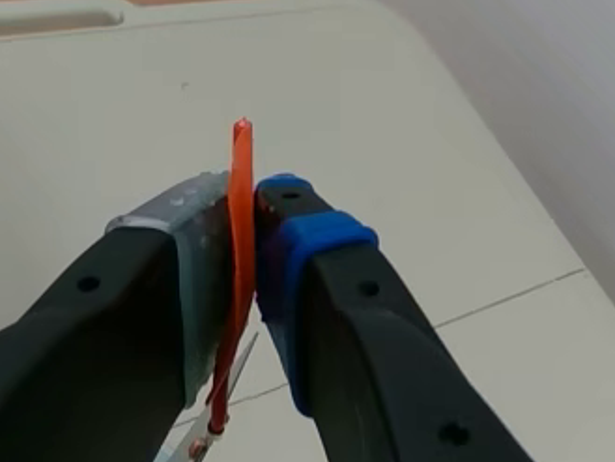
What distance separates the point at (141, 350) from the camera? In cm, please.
9.4 centimeters
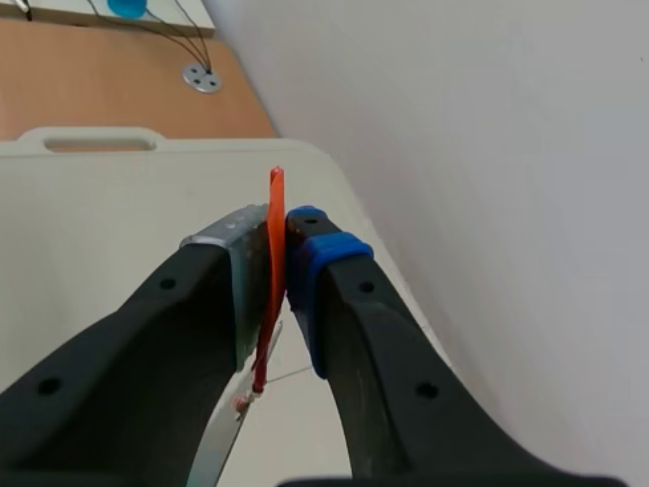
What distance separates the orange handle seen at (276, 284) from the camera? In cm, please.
12.3 centimeters
